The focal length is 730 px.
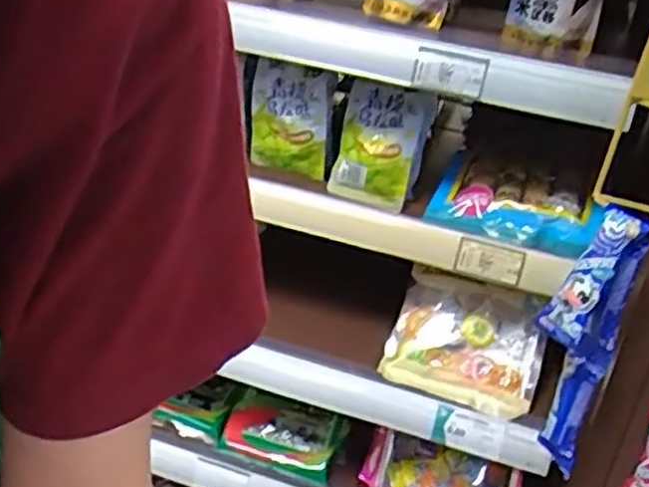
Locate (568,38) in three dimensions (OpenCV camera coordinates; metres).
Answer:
(0.216, -0.181, 0.639)

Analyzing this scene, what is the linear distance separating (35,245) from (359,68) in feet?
1.53

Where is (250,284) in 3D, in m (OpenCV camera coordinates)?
(-0.037, 0.020, 0.364)

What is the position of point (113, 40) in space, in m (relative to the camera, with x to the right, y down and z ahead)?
(-0.065, -0.062, 0.224)

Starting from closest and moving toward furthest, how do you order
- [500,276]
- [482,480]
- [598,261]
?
[598,261], [500,276], [482,480]

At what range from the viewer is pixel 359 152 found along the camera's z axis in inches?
28.59

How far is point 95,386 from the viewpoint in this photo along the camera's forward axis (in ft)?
1.00

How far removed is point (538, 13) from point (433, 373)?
1.190 ft

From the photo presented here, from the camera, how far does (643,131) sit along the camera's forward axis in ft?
2.46

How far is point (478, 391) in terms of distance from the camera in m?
0.73

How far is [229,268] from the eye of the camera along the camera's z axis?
340mm

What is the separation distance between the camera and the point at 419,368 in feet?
2.50

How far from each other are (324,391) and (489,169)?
0.29m

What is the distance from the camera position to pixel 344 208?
74.7 centimetres

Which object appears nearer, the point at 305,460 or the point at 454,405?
the point at 454,405

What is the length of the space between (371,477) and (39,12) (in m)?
0.76

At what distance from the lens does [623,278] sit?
55.9cm

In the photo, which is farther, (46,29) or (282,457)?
(282,457)

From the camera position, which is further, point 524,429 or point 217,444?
point 217,444

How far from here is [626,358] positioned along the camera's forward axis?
2.152 ft

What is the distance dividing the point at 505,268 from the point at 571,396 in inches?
5.21

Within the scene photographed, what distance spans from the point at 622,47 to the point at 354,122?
1.037 ft

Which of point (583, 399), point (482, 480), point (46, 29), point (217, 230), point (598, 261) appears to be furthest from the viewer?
point (482, 480)
